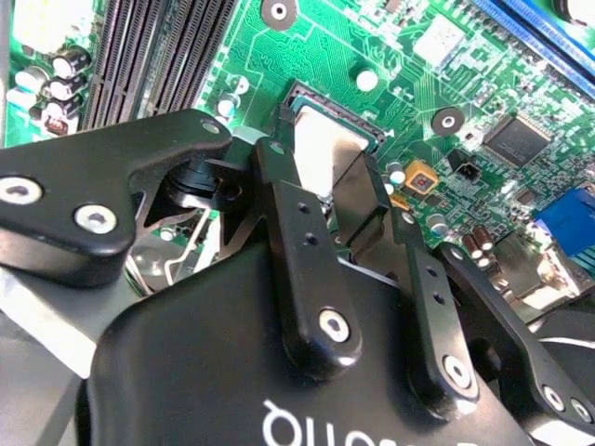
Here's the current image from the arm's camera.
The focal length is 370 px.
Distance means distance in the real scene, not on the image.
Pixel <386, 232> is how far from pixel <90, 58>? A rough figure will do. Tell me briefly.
Close to 0.12 m.
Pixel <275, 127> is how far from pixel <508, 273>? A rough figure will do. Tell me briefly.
Close to 0.12 m.
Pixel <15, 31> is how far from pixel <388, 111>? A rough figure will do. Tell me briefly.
Close to 0.13 m.
